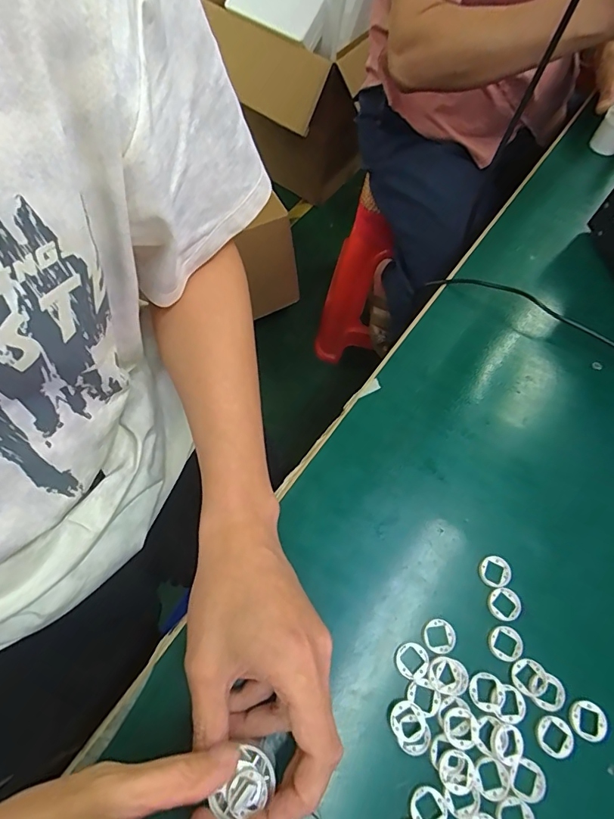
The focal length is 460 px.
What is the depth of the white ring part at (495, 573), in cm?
33.6
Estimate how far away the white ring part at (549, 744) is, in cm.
29.0
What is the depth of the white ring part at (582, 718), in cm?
29.6
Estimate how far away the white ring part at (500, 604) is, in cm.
32.6
